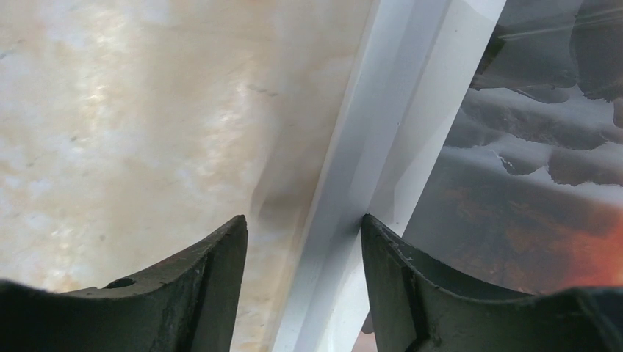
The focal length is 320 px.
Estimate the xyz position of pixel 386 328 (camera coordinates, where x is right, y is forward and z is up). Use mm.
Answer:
(23, 100, -47)

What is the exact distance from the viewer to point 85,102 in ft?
0.463

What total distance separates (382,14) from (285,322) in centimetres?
16.4

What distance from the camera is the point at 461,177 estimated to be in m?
0.145

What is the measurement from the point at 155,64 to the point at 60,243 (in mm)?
115

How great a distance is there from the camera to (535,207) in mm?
148

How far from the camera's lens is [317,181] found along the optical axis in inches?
5.99

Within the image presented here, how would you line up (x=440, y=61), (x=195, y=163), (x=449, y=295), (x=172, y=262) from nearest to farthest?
1. (x=449, y=295)
2. (x=172, y=262)
3. (x=440, y=61)
4. (x=195, y=163)

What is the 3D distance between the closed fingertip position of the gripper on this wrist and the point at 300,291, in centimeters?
4.8

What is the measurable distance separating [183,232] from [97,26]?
10.0 cm

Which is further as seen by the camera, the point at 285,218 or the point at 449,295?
the point at 285,218

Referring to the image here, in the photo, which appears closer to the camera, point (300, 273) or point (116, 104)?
point (116, 104)

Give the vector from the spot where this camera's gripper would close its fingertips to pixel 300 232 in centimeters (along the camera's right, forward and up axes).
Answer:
(-0.2, 1.4, -0.8)

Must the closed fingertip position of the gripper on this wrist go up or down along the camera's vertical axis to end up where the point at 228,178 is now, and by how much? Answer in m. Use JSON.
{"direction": "up", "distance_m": 0.020}

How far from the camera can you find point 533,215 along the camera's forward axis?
15.0cm

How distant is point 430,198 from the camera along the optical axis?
0.491 ft

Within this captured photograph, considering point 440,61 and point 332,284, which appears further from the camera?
point 332,284

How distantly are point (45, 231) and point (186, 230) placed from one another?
7.8 cm

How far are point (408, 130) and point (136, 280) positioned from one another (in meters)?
0.114

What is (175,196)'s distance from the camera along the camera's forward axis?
157mm

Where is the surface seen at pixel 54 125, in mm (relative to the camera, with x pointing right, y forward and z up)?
(-119, 146, 25)

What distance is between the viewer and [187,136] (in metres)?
0.146

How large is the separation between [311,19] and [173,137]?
81mm

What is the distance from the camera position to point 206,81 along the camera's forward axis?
136 millimetres

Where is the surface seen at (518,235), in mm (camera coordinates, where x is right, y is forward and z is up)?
(101, 155, -28)

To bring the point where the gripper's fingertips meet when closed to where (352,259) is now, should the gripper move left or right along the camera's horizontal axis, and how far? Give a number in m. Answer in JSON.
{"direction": "right", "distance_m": 0.025}

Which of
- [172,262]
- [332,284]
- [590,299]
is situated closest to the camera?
[590,299]
